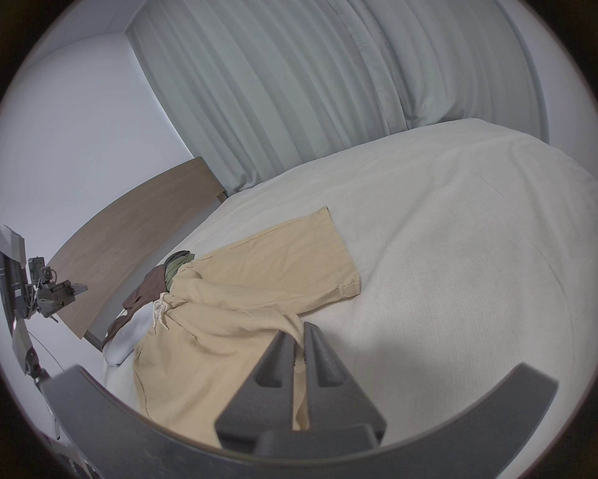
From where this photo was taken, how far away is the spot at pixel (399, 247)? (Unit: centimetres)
17.7 centimetres.
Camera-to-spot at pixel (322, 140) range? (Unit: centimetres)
95.6 centimetres.
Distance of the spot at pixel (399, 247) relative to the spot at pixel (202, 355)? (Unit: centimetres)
27.9 centimetres.
